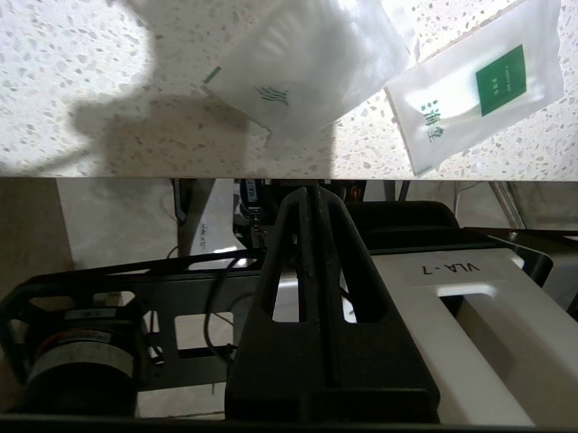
**Is the surface at x=73, y=207 farther from the camera than the green square at x=503, y=80, or is it the other way around?**
The surface at x=73, y=207 is further away.

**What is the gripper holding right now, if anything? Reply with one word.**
Nothing

**Which object, the surface at x=381, y=39 or the surface at x=456, y=265, has more distance to the camera?**
The more distant is the surface at x=456, y=265.

**How far does the camera sit from the spot at x=308, y=64? [cm]**
It's roughly 19 cm from the lens.

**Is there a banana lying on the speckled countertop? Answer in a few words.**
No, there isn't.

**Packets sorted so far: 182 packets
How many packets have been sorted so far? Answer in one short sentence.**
So far, 182 packets have been sorted.

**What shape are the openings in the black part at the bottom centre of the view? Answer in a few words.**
Long, tapered slots

